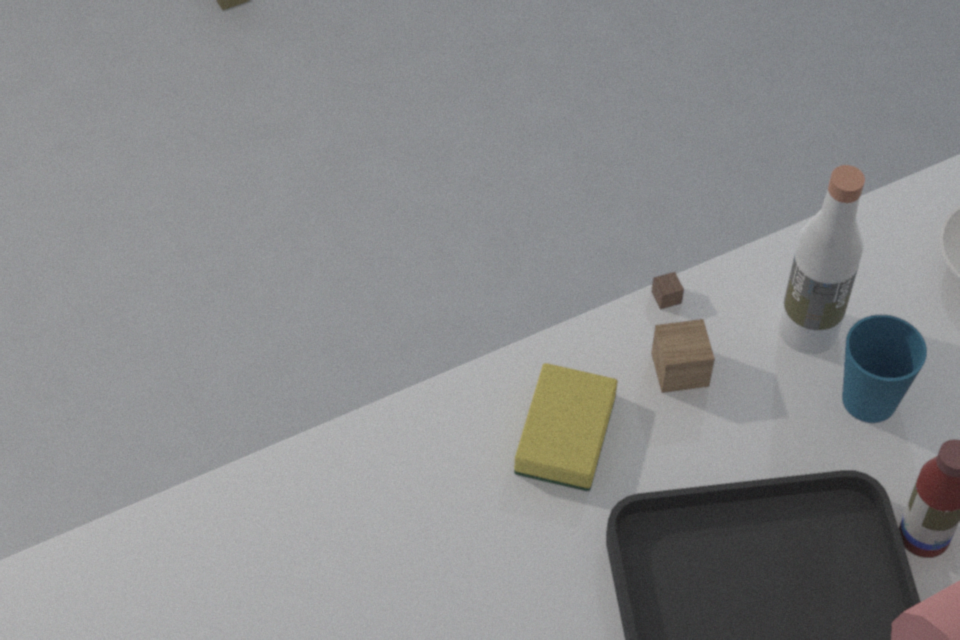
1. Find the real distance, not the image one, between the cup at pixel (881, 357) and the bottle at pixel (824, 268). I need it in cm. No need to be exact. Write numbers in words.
Thirteen centimetres
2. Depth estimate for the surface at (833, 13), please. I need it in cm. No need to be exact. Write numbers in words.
Three hundred eleven centimetres
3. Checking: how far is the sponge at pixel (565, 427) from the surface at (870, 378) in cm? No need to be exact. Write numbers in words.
Twenty-eight centimetres
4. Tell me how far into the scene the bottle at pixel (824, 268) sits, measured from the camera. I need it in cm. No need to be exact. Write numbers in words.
One hundred seventy-nine centimetres
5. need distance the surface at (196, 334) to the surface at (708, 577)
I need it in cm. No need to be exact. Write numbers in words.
One hundred sixteen centimetres
